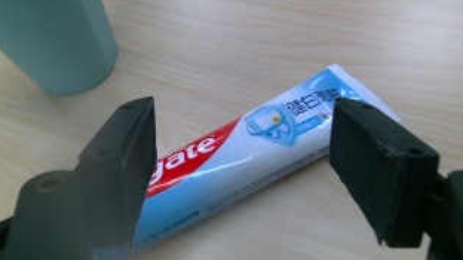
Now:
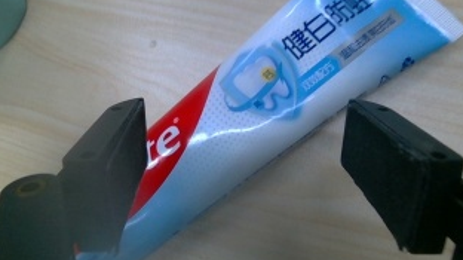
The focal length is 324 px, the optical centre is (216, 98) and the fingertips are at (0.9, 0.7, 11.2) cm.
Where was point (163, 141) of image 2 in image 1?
[203, 145]
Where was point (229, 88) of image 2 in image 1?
[250, 122]
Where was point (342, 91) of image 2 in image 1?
[322, 136]
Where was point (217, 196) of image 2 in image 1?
[232, 190]
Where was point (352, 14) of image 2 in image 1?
[331, 98]
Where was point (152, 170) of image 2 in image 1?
[192, 159]
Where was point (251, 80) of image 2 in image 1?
[265, 121]
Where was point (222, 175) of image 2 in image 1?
[238, 173]
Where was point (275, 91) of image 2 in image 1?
[280, 129]
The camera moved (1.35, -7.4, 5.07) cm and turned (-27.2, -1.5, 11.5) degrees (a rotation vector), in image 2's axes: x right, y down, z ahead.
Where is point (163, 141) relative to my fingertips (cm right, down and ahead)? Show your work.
Same point in image 1: (203, 145)
Lens distortion: small
Without the rotation = (203, 145) rotated by (27.2, 1.5, -11.5) degrees = (205, -11)
Disparity in y = -11 − 141 = -152 px
Pixels from centre = -11 − 98 = -109 px
Depth = (focal length × move down − pixels from centre × move ahead) / disparity = (324 × (-7.4) − (-109) × 5.07) / (-152) = (-2397.6 − (-552.63)) / (-152) = -1844.97 / (-152) = 12.1 cm
Right of the camera = (x − centre x) × depth / focal length = (163 − 216) × 12.1 / 324 = -2.0 cm
Down from the camera = (y − centre y) × depth / focal length = (141 − 98) × 12.1 / 324 = 1.6 cm
Offset = (right, down, depth) − fingertips = (-2.0, 1.6, 12.1) − (0.9, 0.7, 11.2) = (-2.9, 0.9, 0.9) cm
Is that point where the fingertips would close? maybe
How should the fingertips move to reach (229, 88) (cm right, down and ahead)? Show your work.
Same point in image 1: (250, 122)
Lens distortion: small
Without the rotation = (250, 122) rotated by (27.2, 1.5, -11.5) degrees = (250, -48)
Disparity in y = -48 − 88 = -136 px
Pixels from centre = -48 − 98 = -146 px
Depth = (focal length × move down − pixels from centre × move ahead) / disparity = (324 × (-7.4) − (-146) × 5.07) / (-136) = (-2397.6 − (-740.22)) / (-136) = -1657.38 / (-136) = 12.2 cm
Right of the camera = (x − centre x) × depth / focal length = (229 − 216) × 12.2 / 324 = 0.5 cm
Down from the camera = (y − centre y) × depth / focal length = (88 − 98) × 12.2 / 324 = -0.4 cm
Offset = (right, down, depth) − fingertips = (0.5, -0.4, 12.2) − (0.9, 0.7, 11.2) = (-0.4, -1.1, 1.0) cm
Is that point where the fingertips would close? maybe
